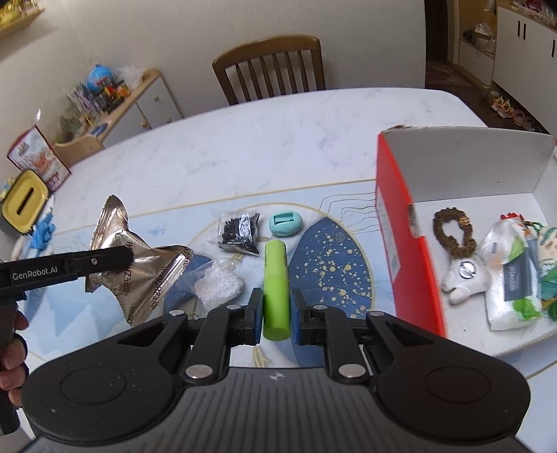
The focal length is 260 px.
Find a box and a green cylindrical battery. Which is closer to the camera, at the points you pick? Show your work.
Box: at (488, 173), depth: about 23.7 cm
Green cylindrical battery: at (275, 285), depth: about 13.9 cm
Compare the depths: 13.9 < 23.7
Closer: green cylindrical battery
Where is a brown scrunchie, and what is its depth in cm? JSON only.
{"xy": [444, 216], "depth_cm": 25.6}
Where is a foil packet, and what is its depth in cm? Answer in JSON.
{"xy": [140, 286], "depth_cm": 20.9}
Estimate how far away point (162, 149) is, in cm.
51.8
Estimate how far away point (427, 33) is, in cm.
177.5
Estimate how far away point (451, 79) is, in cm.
179.4
